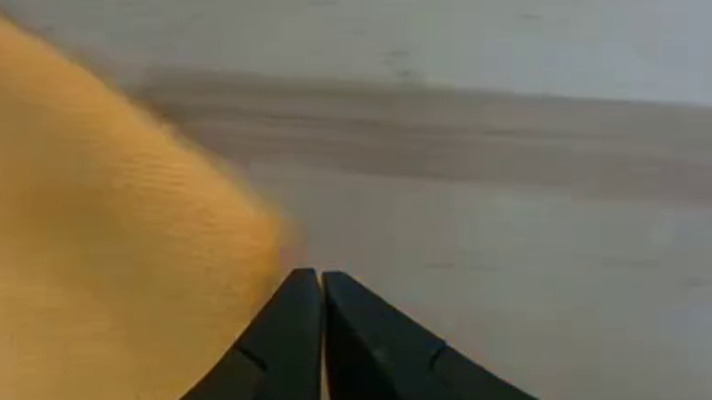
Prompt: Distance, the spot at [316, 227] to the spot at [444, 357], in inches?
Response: 2.2

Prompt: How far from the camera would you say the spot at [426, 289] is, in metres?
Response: 0.126

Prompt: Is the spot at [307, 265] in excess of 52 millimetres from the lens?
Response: yes

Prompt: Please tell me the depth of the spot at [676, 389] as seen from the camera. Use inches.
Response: 4.9

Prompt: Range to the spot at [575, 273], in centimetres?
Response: 12.5

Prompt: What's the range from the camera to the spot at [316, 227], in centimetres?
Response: 12.7

